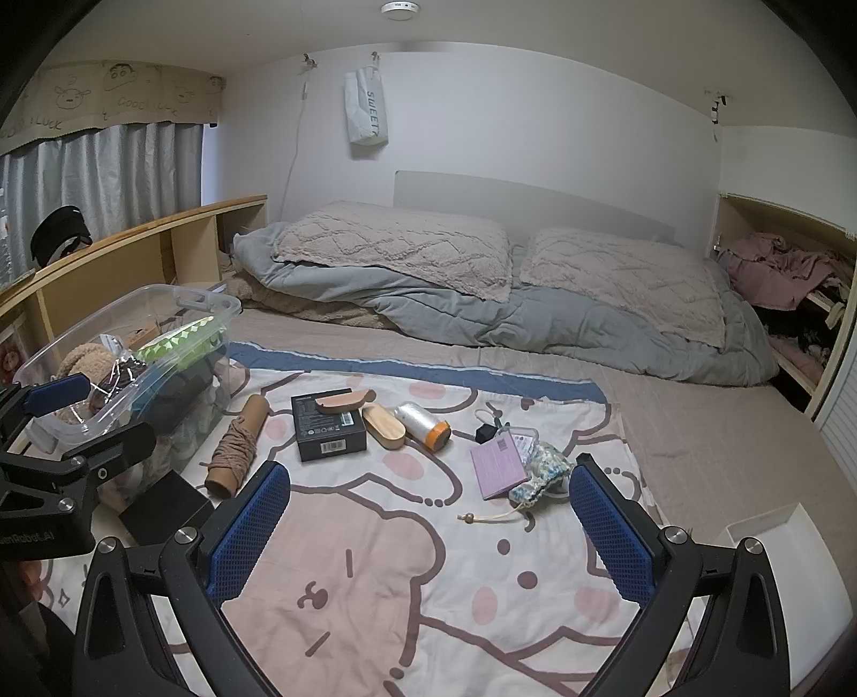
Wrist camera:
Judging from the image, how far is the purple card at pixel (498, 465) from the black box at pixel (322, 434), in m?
0.247
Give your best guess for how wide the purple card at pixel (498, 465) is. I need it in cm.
6.6
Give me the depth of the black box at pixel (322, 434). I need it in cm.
43.1
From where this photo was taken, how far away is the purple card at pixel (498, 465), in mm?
439
